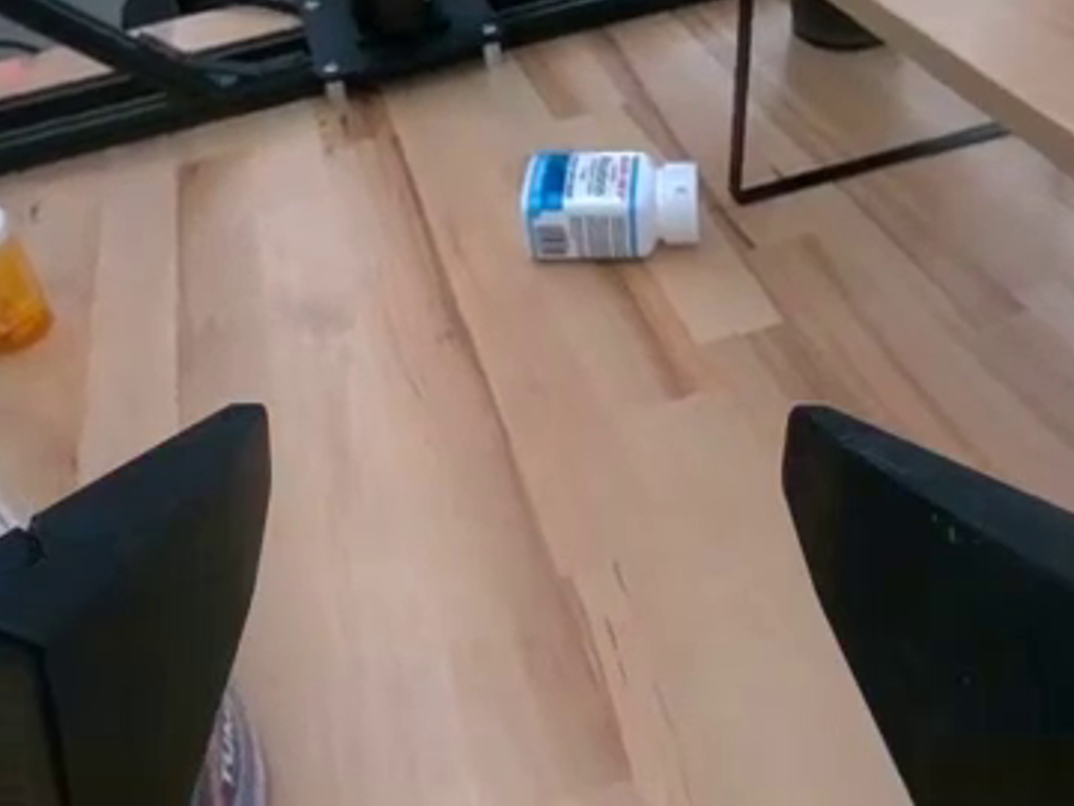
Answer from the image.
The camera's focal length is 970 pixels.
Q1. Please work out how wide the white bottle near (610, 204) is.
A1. It's about 5 cm across.

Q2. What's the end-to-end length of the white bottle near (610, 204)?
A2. Around 8 cm long.

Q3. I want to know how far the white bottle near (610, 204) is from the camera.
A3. Approximately 46 cm.

